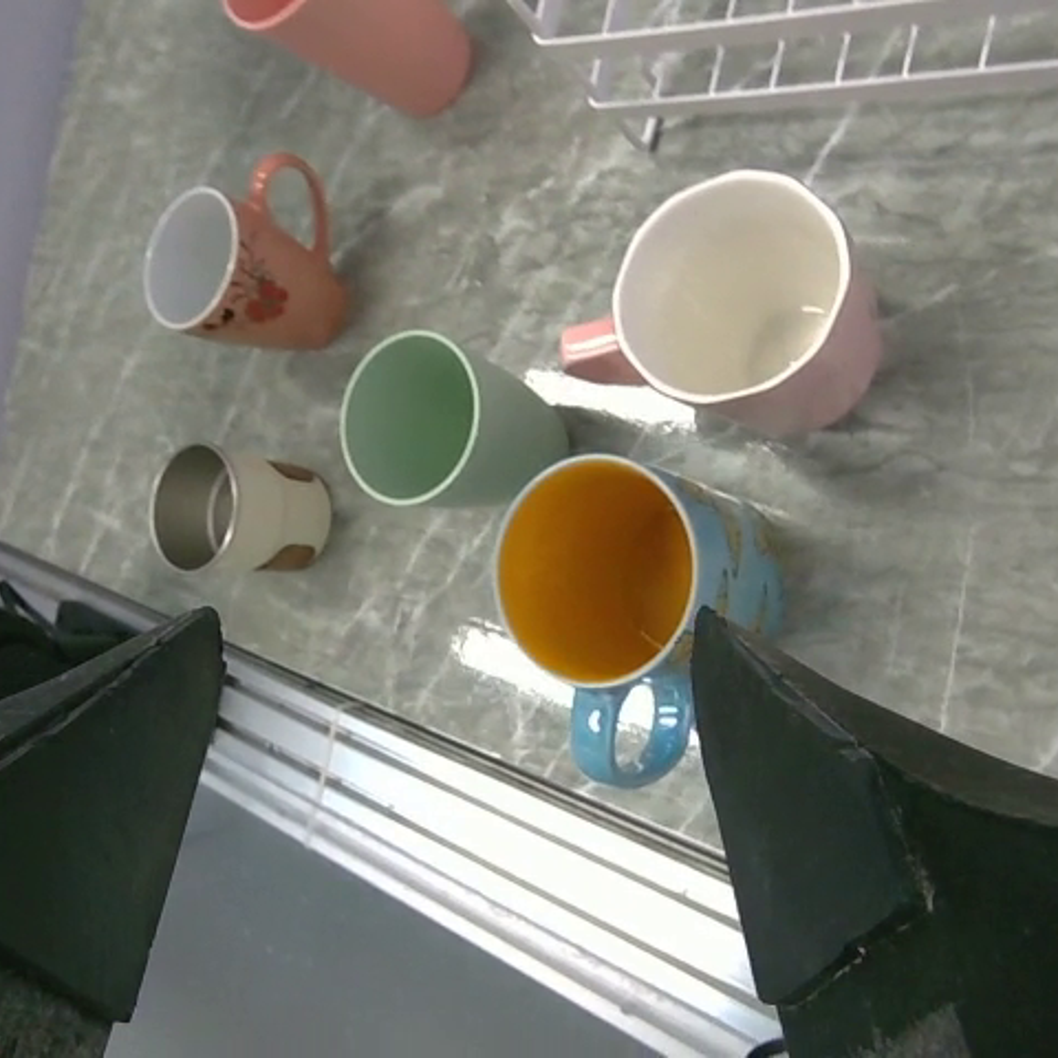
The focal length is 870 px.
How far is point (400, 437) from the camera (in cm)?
42.0
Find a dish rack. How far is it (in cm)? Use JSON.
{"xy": [741, 67], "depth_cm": 42.0}
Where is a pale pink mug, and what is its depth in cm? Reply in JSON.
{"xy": [404, 49], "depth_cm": 46.8}
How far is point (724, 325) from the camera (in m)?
0.39
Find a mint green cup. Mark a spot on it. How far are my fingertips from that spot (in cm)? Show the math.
Where the fingertips would meet: at (450, 632), depth ~ 14.9 cm
Mint green cup: at (444, 428), depth ~ 43.9 cm
Forward = object depth - fingertip depth = 43.9 - 14.9 = 29.0 cm
Right of the fingertips ~ -1.3 cm
Down from the fingertips ~ -6.7 cm
Total distance = sqrt(forward**2 + right**2 + down**2) = sqrt(29.0**2 + (-1.3)**2 + (-6.7)**2) = 29.8 cm
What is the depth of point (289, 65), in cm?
60.7
